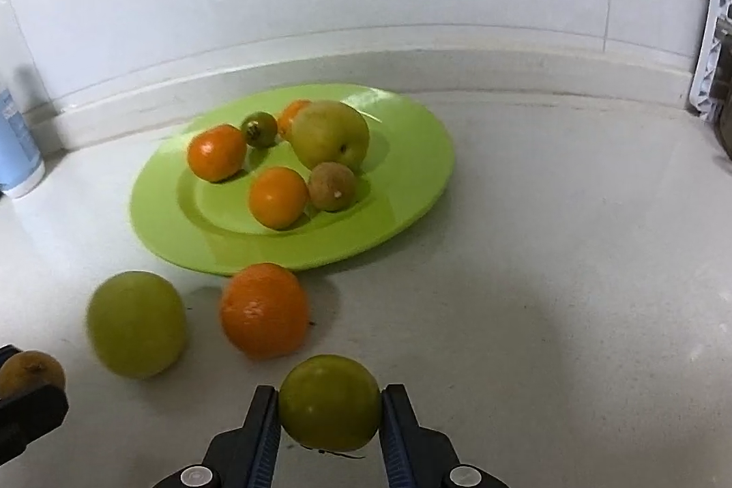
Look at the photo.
Ignore everything else; how wide is the small green citrus (mm)? Digits only.
29

Where along the depth axis is the small green citrus, counting from the camera (mm)? Digits only.
108

